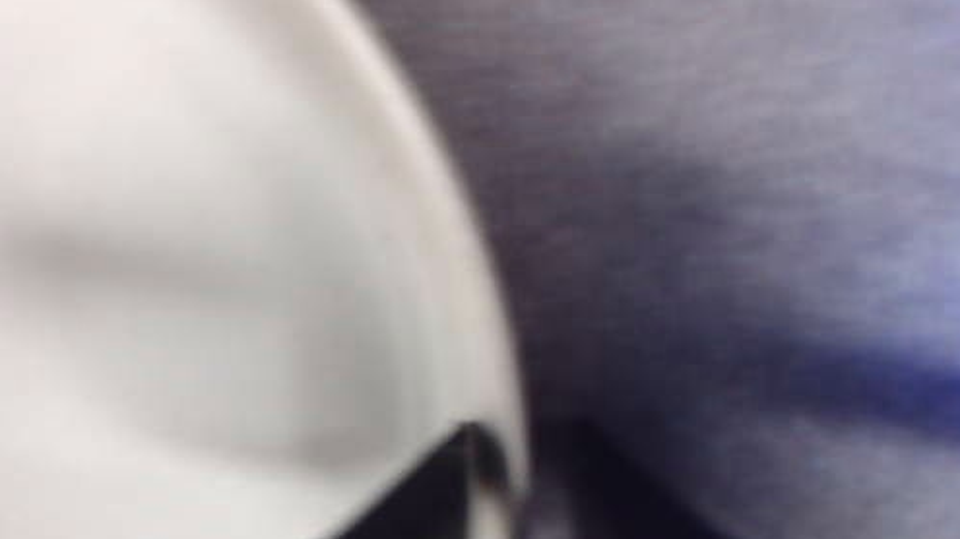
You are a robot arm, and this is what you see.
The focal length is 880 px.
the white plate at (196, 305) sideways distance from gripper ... 53 millimeters to the left.
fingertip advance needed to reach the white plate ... 16 millimeters.
